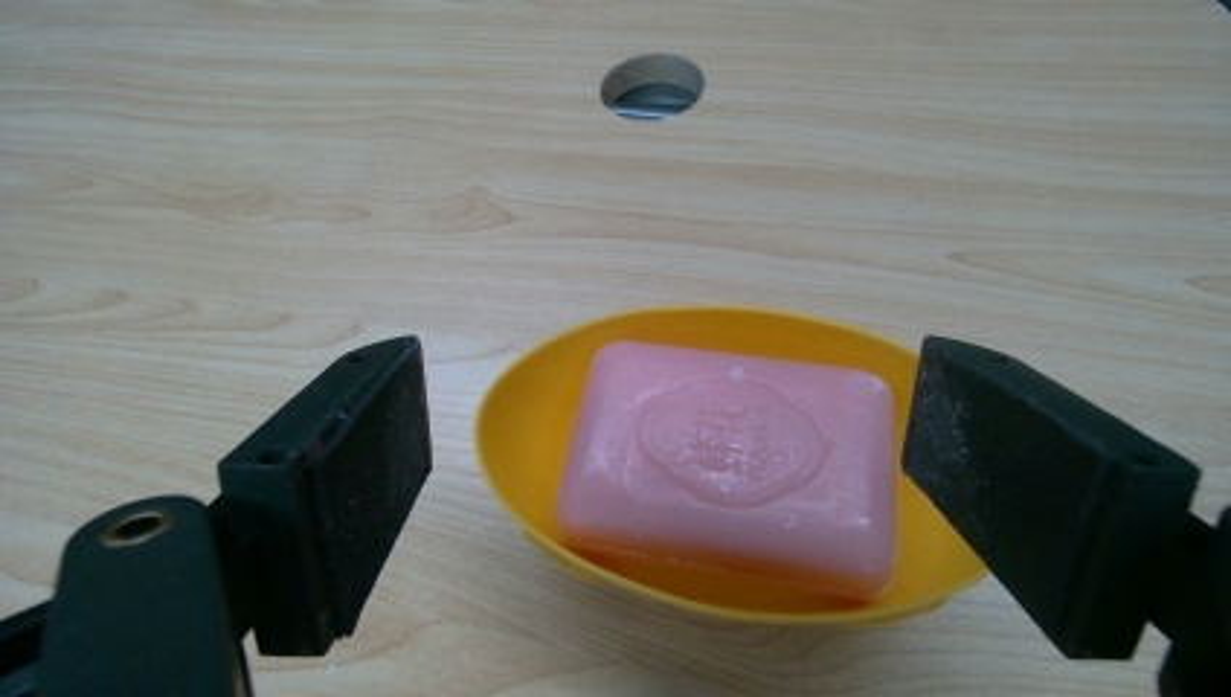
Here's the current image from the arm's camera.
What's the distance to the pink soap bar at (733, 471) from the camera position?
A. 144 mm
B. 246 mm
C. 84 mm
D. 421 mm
A.
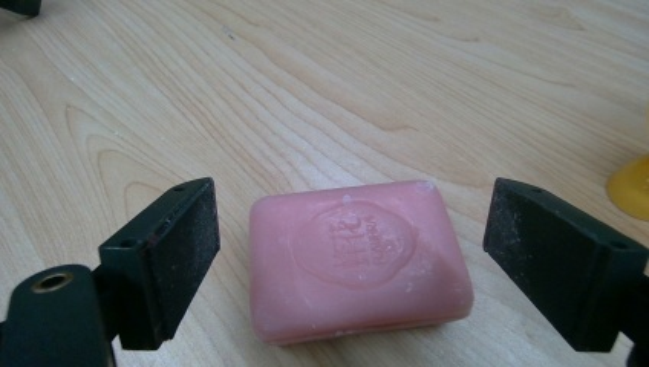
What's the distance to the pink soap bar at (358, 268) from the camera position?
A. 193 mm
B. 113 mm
B.
